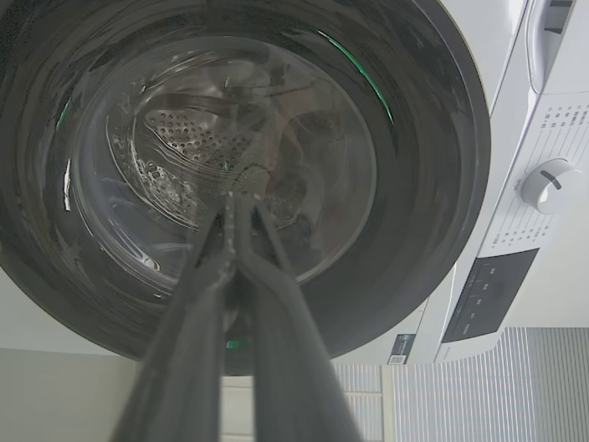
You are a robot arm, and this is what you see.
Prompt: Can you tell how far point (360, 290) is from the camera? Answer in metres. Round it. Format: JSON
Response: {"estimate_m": 0.46}

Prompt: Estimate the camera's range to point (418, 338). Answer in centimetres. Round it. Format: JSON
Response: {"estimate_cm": 59}

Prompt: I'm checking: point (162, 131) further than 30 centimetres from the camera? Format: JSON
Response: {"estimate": true}

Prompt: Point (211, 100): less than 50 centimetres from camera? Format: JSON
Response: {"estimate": true}

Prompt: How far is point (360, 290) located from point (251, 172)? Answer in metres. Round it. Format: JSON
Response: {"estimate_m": 0.17}

